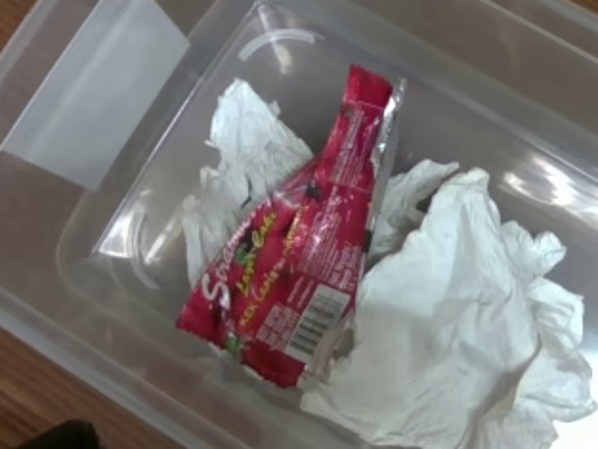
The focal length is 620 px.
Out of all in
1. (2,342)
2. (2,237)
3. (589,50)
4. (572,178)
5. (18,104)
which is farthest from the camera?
(2,342)

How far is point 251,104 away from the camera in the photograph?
0.300 metres

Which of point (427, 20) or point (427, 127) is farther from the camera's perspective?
point (427, 127)

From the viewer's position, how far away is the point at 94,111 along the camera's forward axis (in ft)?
0.895

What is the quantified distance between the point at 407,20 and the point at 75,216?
177 millimetres

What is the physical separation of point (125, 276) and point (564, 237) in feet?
0.699

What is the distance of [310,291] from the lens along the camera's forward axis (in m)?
0.266

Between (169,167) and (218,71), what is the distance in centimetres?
5.4

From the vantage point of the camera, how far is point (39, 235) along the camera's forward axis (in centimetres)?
28.8

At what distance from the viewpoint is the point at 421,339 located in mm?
261

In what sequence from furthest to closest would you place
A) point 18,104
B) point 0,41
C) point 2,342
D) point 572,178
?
1. point 0,41
2. point 2,342
3. point 572,178
4. point 18,104

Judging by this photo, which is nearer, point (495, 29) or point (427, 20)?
point (495, 29)

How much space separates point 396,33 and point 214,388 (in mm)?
191

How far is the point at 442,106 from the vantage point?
30.5cm

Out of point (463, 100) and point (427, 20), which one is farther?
point (463, 100)

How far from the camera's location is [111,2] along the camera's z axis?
9.71 inches

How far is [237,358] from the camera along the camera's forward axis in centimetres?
26.8

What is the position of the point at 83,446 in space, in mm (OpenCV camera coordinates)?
(-31, 32, 96)

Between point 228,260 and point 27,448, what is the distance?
0.189m

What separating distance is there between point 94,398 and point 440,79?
227mm

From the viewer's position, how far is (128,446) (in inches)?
11.93

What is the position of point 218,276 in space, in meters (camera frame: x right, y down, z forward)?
(-0.033, 0.022, 0.274)

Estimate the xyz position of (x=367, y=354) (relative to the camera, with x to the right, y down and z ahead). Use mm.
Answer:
(30, 55, 261)
